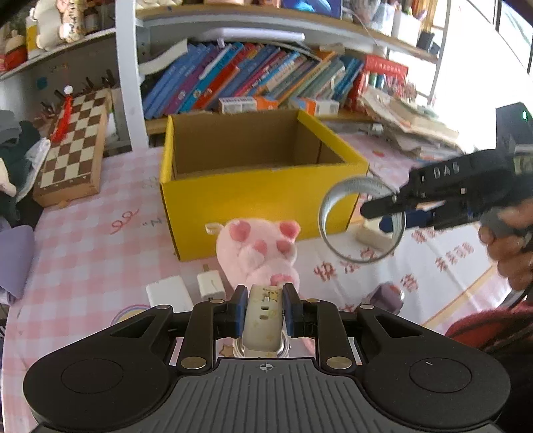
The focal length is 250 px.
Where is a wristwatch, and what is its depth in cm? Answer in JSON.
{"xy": [263, 320], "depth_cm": 10.6}
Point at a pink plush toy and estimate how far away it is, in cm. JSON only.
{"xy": [258, 253], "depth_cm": 23.2}
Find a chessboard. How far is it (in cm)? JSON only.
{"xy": [73, 150], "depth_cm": 35.8}
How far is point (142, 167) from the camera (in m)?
0.455
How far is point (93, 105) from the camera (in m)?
0.403
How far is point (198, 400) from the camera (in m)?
0.046
